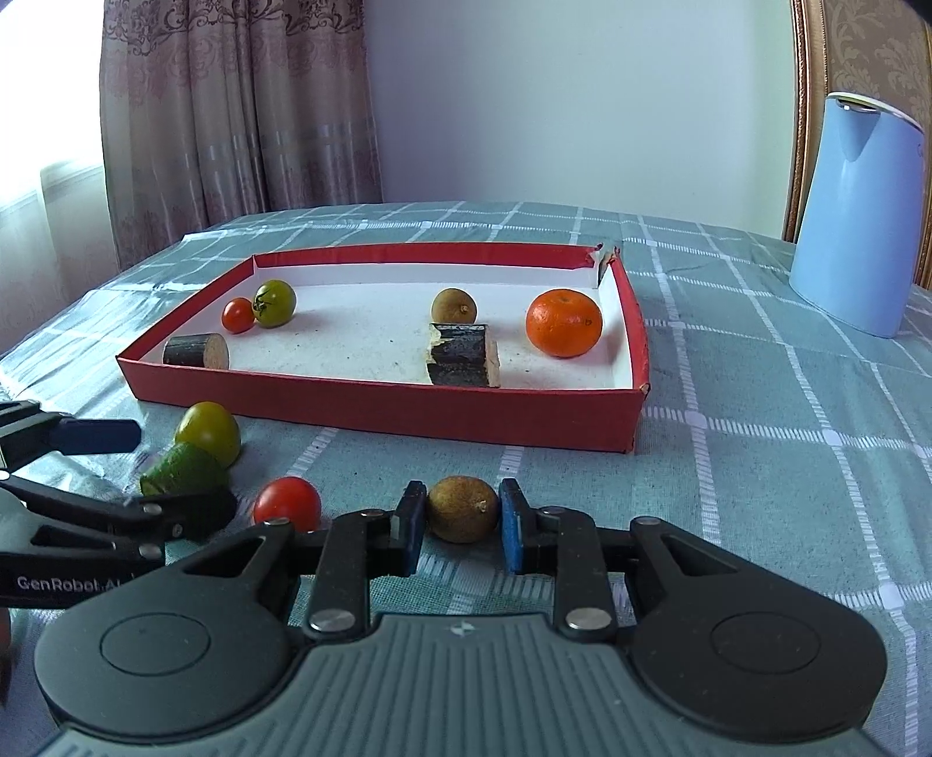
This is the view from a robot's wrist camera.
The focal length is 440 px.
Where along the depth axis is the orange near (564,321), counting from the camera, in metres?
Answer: 0.241
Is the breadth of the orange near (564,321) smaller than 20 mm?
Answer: nope
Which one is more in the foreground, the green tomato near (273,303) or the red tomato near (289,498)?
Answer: red tomato
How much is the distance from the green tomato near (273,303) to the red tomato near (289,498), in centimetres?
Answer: 18.9
